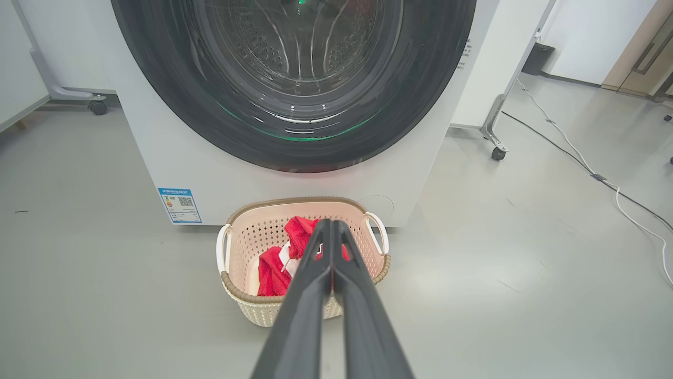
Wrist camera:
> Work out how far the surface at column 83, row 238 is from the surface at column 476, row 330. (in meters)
The direct distance between the surface at column 83, row 238 and the surface at column 476, row 330 works out to 0.873 m.
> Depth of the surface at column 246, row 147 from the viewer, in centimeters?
The distance from the camera to the surface at column 246, row 147 is 43.4 cm.
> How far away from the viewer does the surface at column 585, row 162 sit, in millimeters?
Measured from the camera, the surface at column 585, row 162 is 1246 mm away.
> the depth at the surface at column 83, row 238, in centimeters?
From the lens, the surface at column 83, row 238 is about 55.7 cm away.
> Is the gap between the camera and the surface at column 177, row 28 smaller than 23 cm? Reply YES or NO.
NO
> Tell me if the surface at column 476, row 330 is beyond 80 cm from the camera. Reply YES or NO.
NO
